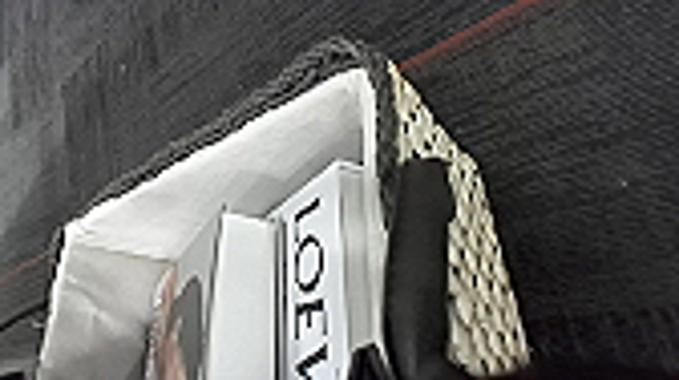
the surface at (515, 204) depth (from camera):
28.1 cm
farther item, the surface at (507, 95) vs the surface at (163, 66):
The surface at (163, 66)
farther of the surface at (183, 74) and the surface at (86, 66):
The surface at (86, 66)
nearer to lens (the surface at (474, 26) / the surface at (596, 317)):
The surface at (596, 317)
